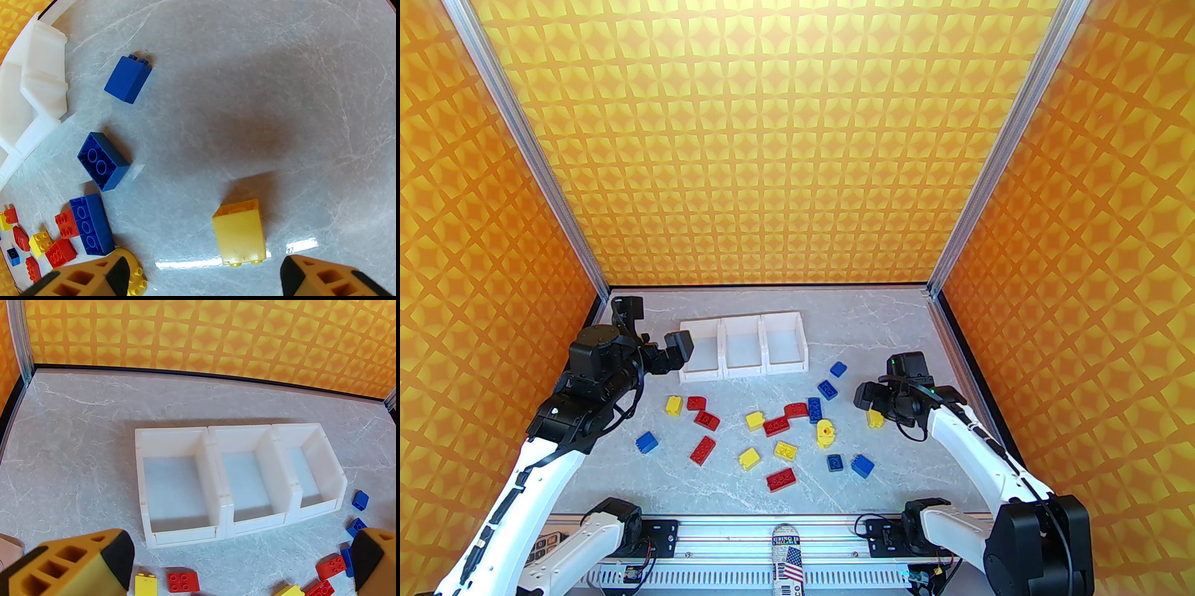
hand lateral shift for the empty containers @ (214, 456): left by 17 millimetres
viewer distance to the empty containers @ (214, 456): 397 millimetres
